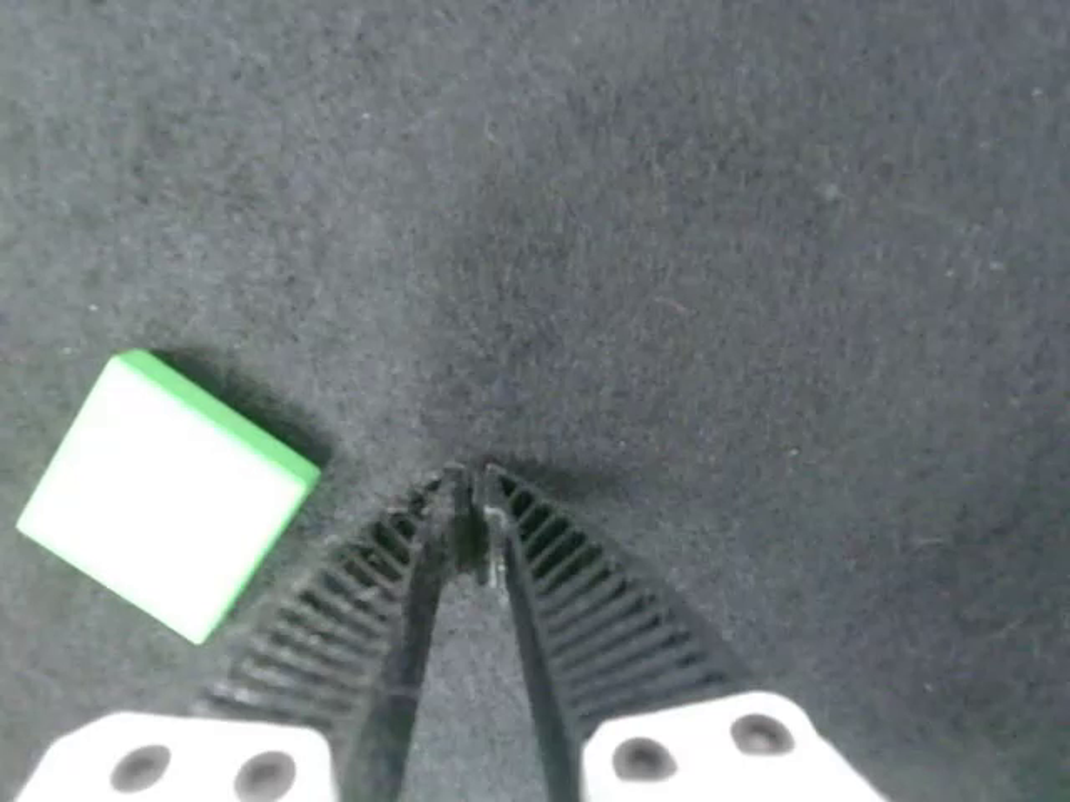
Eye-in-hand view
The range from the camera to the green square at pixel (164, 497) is 12 cm.
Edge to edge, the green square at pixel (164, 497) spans 3 cm.
